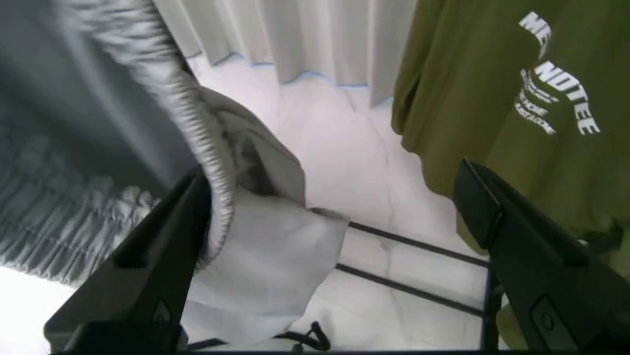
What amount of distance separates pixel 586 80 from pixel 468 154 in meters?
0.202

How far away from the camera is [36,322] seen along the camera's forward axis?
1032mm

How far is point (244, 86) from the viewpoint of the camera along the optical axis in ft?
4.734

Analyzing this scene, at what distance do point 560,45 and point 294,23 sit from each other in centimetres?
108.3

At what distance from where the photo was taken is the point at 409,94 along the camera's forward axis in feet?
1.782

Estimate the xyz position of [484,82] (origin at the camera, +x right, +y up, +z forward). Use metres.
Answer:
(0.210, 0.113, 0.377)

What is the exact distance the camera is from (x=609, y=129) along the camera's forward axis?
265mm

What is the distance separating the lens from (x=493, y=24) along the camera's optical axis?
0.334 metres

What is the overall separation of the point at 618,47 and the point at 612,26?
0.055ft

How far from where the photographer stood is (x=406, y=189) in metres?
1.093

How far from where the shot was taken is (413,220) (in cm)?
103.5

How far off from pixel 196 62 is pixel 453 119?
4.658 feet

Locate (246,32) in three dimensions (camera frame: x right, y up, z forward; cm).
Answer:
(-26.2, 60.7, 133.1)

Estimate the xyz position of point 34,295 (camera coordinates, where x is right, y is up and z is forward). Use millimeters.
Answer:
(-934, -403, 1082)

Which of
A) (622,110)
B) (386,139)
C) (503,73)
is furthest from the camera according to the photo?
(386,139)

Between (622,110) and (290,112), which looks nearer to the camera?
(622,110)

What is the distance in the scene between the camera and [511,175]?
1.238 ft

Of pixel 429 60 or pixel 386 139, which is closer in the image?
pixel 429 60

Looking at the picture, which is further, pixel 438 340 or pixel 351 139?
pixel 351 139

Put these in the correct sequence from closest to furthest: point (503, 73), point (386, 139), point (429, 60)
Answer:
point (503, 73), point (429, 60), point (386, 139)

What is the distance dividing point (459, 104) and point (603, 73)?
0.606 ft

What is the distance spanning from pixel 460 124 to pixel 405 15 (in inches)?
26.19

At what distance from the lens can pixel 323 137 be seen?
1.245 m
